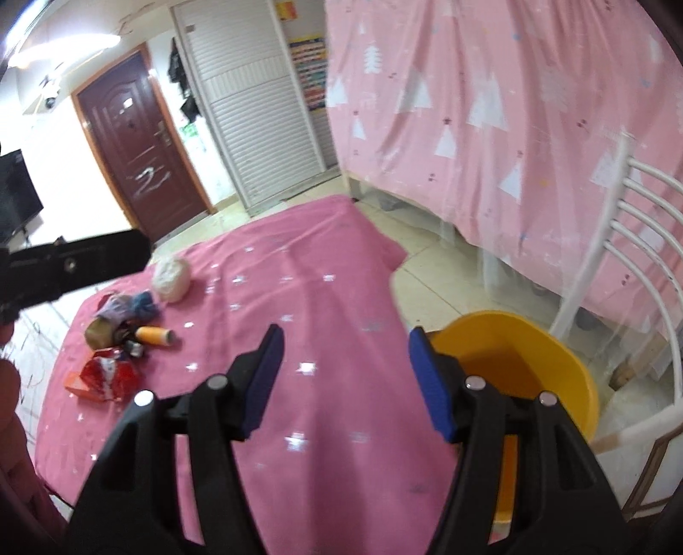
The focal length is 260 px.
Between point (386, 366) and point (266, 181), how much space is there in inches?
84.04

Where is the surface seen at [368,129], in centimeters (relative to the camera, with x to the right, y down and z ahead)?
(11.6, -74.3, 126.5)

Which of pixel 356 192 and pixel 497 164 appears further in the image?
pixel 356 192

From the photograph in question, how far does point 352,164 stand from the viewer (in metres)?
1.564

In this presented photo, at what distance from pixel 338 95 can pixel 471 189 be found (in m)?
0.993

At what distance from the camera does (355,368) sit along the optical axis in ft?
0.515

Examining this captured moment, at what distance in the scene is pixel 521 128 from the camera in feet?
1.997

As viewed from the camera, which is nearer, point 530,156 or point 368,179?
point 530,156

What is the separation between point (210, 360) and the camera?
183 mm

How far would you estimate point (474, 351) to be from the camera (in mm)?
321

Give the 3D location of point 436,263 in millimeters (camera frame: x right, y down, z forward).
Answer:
(445, -27, 1249)

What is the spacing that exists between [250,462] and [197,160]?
105.35 inches

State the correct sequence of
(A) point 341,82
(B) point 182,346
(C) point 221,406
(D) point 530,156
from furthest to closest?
1. (A) point 341,82
2. (D) point 530,156
3. (B) point 182,346
4. (C) point 221,406

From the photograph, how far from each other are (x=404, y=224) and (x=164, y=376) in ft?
4.884

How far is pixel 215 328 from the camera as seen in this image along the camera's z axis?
208 mm

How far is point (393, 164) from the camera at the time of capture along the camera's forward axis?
1.240 m

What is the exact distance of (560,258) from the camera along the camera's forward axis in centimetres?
64.2
